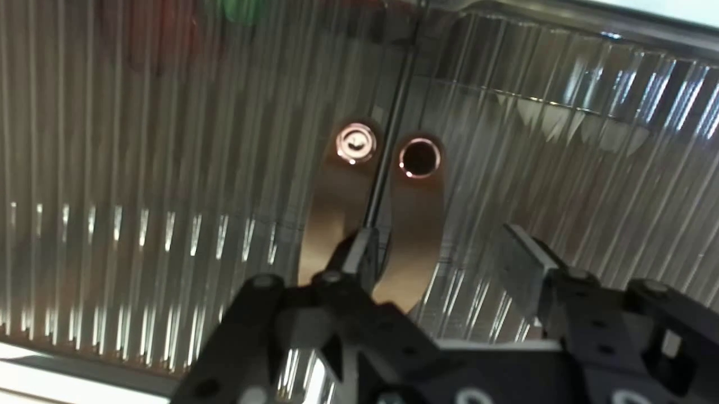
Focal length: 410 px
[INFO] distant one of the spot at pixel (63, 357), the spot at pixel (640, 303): The spot at pixel (63, 357).
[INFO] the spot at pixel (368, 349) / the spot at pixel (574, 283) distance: 6.9 centimeters.
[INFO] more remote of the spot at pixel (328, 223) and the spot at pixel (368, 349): The spot at pixel (328, 223).
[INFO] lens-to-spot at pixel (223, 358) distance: 9.0 centimeters.
